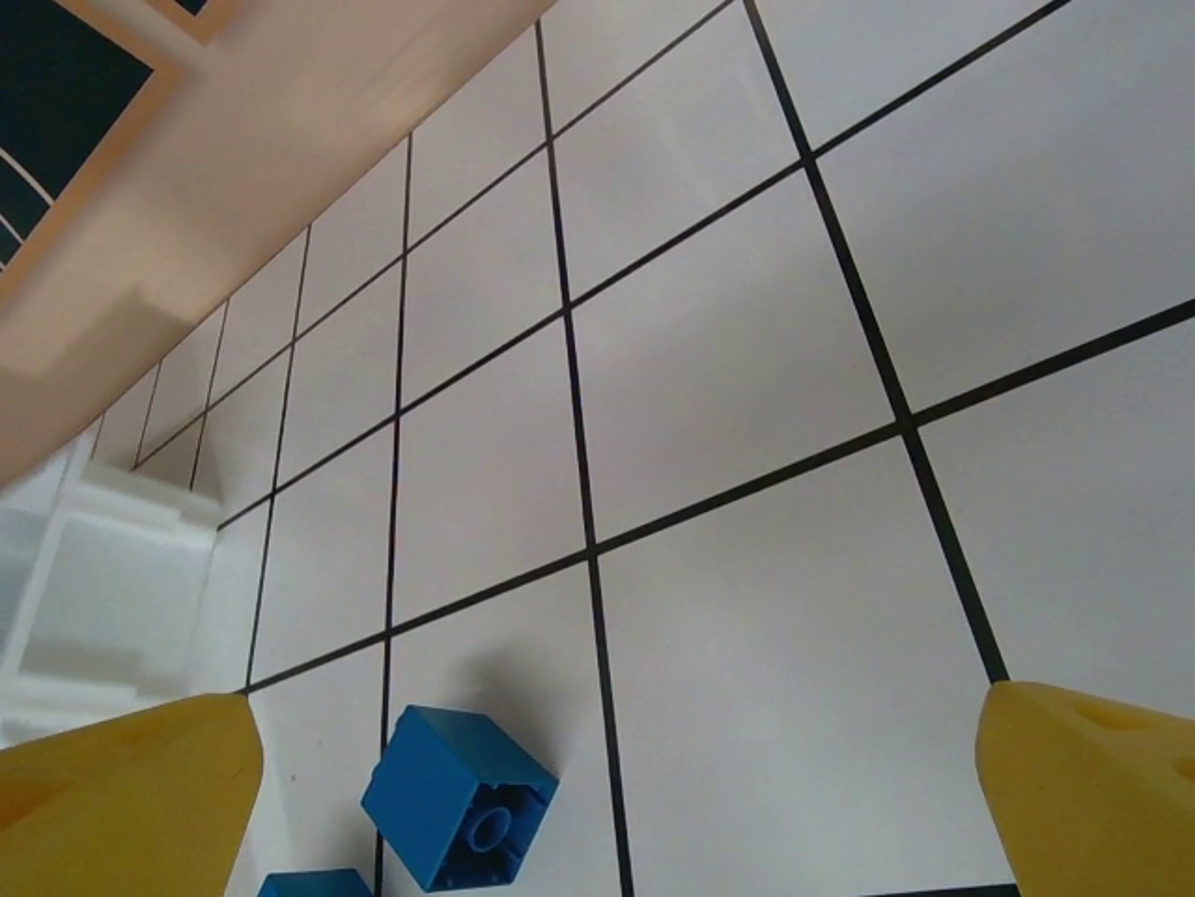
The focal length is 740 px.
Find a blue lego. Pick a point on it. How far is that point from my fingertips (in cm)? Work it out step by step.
Where the fingertips would meet: pixel (613, 728), depth: about 9.3 cm
Blue lego: pixel (458, 795), depth: about 19.2 cm
Ahead = object depth - fingertip depth = 19.2 - 9.3 = 9.9 cm
Right of the fingertips: about -3.8 cm
Down from the fingertips: about 5.4 cm
Distance = sqrt(ahead^2 + right^2 + down^2) = sqrt(9.9^2 + (-3.8)^2 + 5.4^2) = 11.9 cm
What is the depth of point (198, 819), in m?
0.08
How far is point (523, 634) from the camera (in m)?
0.24
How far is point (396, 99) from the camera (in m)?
0.42
